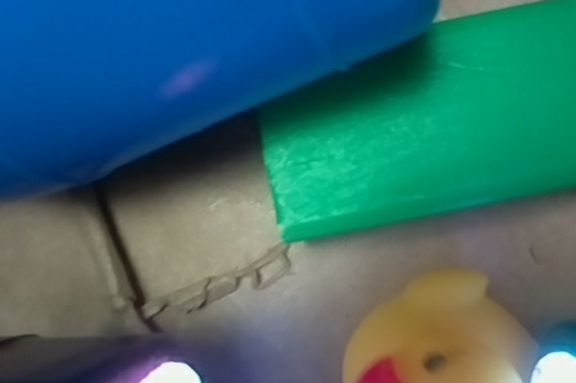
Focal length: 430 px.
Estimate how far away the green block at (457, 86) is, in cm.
6.5
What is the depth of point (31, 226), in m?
0.082
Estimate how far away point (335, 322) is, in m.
0.079
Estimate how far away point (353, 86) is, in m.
0.064
